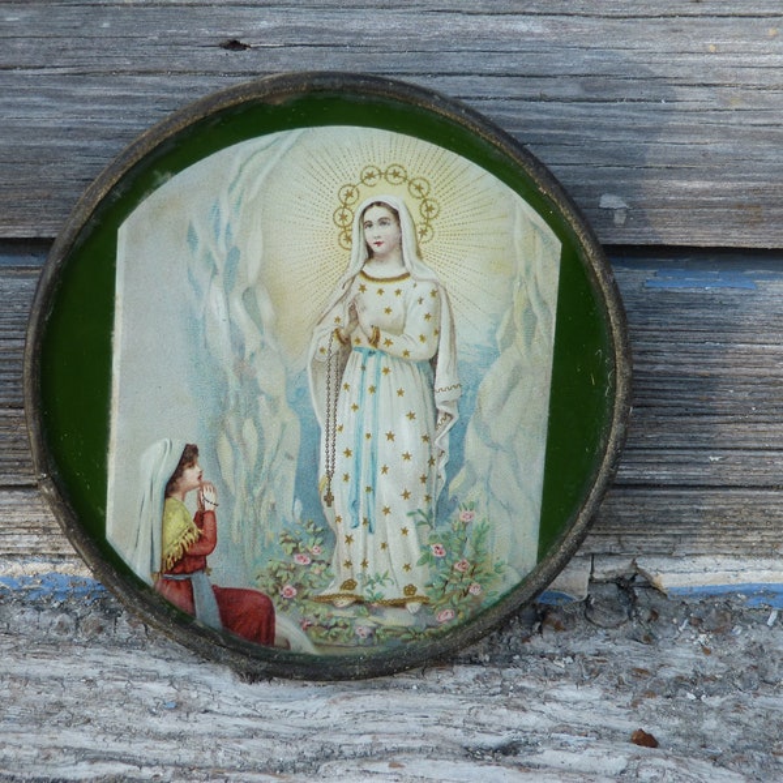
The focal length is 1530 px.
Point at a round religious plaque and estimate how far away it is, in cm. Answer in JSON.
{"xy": [324, 376], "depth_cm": 30.9}
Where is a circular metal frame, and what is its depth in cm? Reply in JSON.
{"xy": [119, 188], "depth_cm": 29.7}
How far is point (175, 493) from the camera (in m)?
0.31
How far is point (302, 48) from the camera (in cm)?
32.1
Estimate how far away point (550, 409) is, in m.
0.31
